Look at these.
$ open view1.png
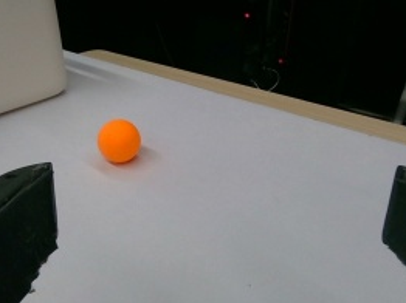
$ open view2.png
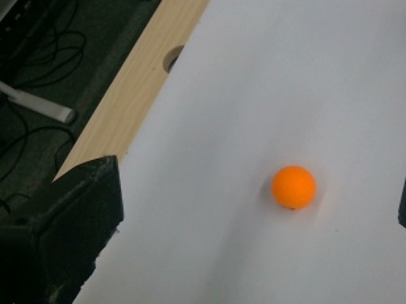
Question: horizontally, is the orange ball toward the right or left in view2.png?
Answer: Right.

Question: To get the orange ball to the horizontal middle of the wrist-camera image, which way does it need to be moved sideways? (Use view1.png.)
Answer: Right.

